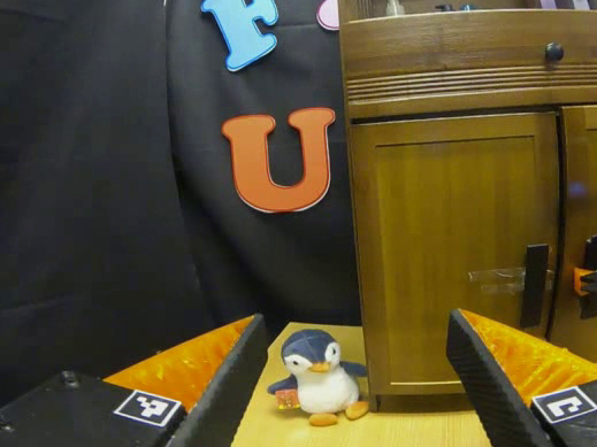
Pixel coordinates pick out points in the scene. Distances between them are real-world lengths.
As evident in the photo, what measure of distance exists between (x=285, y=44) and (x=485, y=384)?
3.169 feet

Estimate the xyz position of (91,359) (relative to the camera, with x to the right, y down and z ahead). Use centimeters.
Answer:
(-50.3, 38.9, 72.9)

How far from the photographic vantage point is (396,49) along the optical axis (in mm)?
400

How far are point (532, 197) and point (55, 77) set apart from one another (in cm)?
91.7

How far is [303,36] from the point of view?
2.758ft

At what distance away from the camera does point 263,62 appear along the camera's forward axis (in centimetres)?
88.7

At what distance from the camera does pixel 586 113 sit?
1.110 feet

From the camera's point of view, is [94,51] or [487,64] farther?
[94,51]

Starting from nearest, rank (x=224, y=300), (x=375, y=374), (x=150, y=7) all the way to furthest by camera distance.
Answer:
(x=375, y=374) → (x=150, y=7) → (x=224, y=300)

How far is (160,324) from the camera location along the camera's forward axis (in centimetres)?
90.0

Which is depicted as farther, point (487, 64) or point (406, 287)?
point (406, 287)

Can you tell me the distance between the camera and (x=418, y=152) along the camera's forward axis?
16.75 inches

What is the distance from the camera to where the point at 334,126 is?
34.71 inches

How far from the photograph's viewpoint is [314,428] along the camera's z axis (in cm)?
61.3

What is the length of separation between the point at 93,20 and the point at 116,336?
2.783ft

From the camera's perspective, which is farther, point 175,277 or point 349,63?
point 175,277

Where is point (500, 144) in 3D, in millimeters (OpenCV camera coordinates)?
(247, -104, 391)

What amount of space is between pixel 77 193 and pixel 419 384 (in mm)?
787

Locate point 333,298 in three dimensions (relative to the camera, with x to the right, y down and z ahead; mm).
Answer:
(90, 242, 1020)

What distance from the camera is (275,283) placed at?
1050 mm

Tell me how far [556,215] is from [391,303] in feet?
0.864

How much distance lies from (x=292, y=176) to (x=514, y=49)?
66.5 cm

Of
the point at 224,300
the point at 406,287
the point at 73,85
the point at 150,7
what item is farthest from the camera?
the point at 224,300
